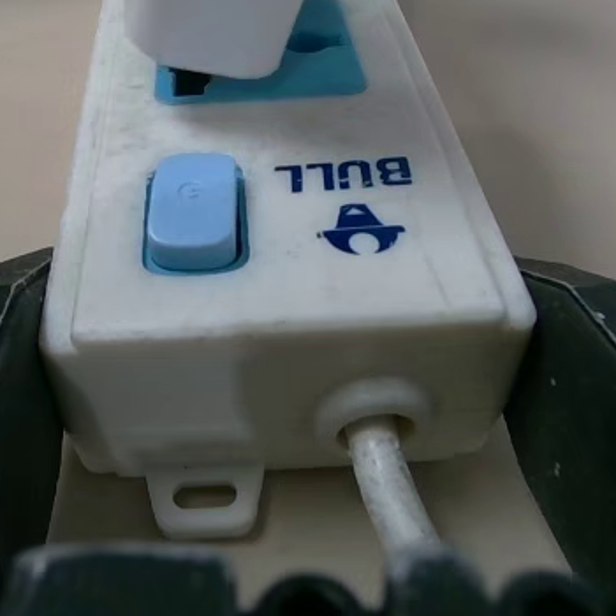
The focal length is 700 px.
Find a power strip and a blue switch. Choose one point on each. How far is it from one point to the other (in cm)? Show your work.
Power strip: pixel (363, 294), depth ≈ 7.5 cm
Blue switch: pixel (190, 206), depth ≈ 8.2 cm
Difference across the image ≈ 2.1 cm
Depth difference = 8.2 − 7.5 = 0.7 cm
Total distance = √(difference across the image² + depth difference²) = √(2.1² + 0.7²) = 2.2 cm
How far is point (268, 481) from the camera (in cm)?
9.7
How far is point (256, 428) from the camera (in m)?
0.08
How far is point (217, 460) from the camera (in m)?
0.09
